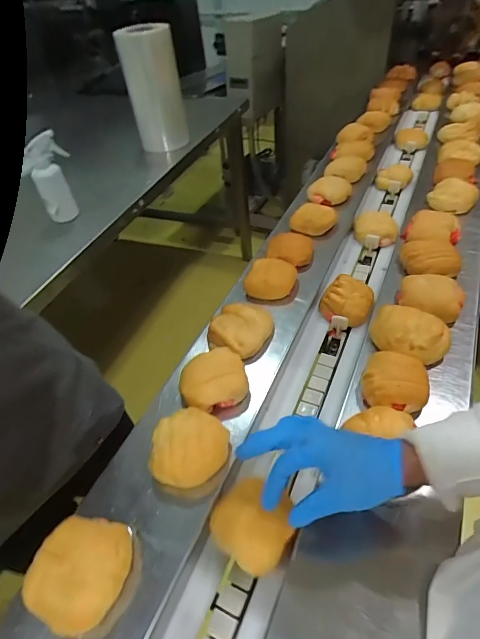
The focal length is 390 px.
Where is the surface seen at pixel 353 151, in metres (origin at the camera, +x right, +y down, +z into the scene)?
(0.300, -0.442, 1.020)

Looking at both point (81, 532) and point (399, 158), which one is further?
point (399, 158)

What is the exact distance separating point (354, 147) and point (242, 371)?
772 millimetres

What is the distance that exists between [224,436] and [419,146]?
1.135 metres

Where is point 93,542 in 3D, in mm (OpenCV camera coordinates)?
(-153, 233, 405)

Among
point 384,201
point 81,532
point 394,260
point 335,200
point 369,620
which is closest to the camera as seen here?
point 369,620

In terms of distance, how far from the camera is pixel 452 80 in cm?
145.3

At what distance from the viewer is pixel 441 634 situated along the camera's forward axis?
1.112ft

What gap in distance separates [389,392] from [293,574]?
0.241 m

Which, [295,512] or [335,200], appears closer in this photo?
[295,512]

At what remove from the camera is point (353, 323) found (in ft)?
2.231

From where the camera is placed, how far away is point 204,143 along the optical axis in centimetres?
163.1

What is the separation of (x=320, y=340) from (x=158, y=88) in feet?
3.321

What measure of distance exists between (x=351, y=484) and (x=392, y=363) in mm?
213

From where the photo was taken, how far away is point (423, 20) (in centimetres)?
168.0

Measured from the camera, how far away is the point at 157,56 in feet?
3.706

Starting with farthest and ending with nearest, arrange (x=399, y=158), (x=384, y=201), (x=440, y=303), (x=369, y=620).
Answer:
(x=399, y=158), (x=384, y=201), (x=440, y=303), (x=369, y=620)

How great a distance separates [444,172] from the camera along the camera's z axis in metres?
0.986

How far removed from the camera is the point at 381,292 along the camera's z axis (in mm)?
746

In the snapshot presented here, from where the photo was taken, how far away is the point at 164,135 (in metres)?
1.341

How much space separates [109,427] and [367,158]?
90.5cm

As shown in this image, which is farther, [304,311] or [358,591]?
[304,311]

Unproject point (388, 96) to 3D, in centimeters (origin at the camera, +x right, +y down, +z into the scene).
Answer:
(51.2, -76.7, 133.3)
